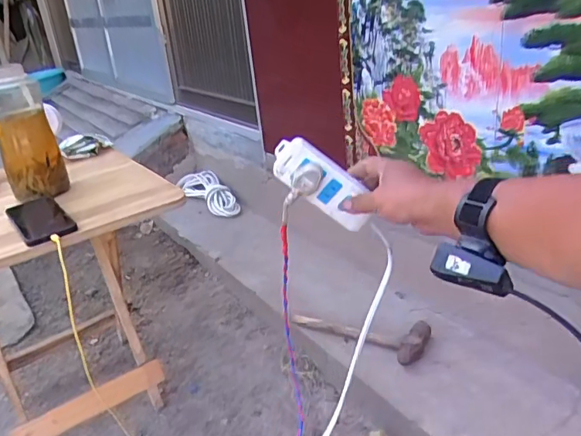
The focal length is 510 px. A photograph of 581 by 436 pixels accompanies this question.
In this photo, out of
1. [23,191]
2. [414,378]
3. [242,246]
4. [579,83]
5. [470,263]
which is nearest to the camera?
[470,263]

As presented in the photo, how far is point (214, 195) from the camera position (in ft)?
5.814

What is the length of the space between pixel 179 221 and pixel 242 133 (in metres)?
0.376

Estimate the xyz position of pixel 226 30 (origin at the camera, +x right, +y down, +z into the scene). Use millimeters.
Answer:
(-200, -587, 1575)

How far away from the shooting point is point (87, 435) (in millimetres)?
1012

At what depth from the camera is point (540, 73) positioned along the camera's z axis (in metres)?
0.817

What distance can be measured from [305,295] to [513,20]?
720mm

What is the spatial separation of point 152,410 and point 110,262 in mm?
331

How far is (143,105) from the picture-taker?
7.516ft

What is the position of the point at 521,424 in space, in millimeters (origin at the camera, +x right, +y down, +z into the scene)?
(398, 355, 894)

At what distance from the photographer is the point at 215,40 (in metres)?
1.681

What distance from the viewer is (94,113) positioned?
253.0 centimetres

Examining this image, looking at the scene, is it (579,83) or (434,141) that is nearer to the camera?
(579,83)

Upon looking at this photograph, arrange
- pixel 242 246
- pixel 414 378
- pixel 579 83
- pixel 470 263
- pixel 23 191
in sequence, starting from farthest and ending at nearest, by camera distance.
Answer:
pixel 242 246
pixel 414 378
pixel 23 191
pixel 579 83
pixel 470 263

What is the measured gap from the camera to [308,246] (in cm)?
136.5

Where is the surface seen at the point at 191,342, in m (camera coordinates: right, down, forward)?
(-0.251, 0.313, 1.265)

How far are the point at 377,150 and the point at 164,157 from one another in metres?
1.040

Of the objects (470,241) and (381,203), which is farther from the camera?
(381,203)

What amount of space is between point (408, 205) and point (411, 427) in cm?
53.2

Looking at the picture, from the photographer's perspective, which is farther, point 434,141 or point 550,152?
point 434,141

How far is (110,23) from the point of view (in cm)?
242.0

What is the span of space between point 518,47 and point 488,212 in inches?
19.23

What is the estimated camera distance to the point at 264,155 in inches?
60.88
